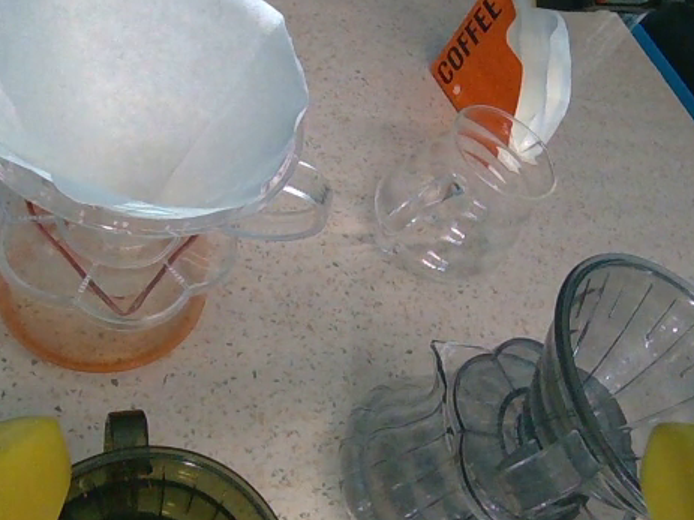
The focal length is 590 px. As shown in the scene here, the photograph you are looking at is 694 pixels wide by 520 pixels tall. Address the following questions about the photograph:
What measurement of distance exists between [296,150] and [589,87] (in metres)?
0.602

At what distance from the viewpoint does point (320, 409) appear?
331 millimetres

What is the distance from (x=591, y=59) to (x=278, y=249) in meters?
0.543

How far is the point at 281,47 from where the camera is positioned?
0.649 feet

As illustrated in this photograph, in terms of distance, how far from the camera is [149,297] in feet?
0.756

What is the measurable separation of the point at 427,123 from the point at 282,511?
343mm

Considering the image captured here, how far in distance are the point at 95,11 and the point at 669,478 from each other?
0.672 ft

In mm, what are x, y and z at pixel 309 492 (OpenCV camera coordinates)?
(-19, 120, 305)

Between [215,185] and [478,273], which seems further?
[478,273]

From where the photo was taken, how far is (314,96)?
1.535 ft

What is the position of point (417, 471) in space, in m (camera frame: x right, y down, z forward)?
(0.032, 0.095, 0.265)

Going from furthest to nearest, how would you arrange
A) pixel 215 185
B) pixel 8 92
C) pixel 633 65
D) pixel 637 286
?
pixel 633 65 > pixel 637 286 > pixel 215 185 > pixel 8 92

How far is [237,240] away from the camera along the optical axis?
361 mm

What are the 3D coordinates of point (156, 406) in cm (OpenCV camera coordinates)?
(-9.6, 7.4, 29.6)

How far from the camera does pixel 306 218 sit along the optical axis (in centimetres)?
39.5

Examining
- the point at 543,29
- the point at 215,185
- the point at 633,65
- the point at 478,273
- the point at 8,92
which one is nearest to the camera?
the point at 8,92

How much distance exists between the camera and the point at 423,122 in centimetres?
50.9

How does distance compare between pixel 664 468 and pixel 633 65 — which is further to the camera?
pixel 633 65

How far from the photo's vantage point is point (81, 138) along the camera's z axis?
203mm

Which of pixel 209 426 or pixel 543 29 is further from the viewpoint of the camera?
pixel 543 29

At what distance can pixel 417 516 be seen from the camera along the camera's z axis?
26.5 centimetres

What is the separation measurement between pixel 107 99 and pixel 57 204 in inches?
2.96

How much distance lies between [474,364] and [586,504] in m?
0.072
